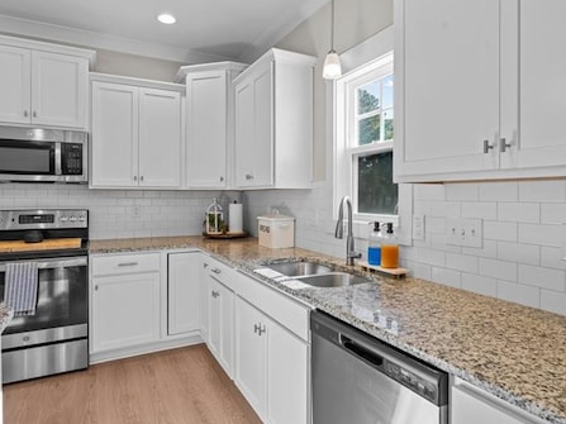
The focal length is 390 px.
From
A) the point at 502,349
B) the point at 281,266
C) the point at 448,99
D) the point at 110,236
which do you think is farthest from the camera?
the point at 110,236

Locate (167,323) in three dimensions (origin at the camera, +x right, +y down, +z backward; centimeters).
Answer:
(-94, 90, -321)

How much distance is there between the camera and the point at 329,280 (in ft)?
7.29

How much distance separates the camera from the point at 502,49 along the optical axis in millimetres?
1195

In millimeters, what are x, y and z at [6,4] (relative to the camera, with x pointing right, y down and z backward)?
(-2095, -1577, -2870)

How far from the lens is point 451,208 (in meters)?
1.79

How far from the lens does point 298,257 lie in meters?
2.54

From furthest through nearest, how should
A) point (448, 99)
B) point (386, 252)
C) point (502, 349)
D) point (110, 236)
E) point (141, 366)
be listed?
1. point (110, 236)
2. point (141, 366)
3. point (386, 252)
4. point (448, 99)
5. point (502, 349)

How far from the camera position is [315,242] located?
2802 millimetres

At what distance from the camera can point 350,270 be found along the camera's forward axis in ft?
7.00

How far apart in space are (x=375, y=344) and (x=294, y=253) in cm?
146

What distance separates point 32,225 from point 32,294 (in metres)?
0.79

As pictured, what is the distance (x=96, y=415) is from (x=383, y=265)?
1.90m

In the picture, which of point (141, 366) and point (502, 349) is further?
point (141, 366)

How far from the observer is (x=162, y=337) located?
321cm

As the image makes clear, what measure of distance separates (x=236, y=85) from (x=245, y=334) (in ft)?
6.91

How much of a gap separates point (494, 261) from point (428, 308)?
1.25 ft

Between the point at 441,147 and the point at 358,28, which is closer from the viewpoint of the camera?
the point at 441,147

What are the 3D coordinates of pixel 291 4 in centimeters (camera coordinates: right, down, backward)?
(7, -157, -286)

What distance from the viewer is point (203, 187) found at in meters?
3.56

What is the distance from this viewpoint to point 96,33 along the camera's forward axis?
3.40 meters

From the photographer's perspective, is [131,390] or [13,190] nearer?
[131,390]

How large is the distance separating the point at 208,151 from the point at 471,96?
2567 mm
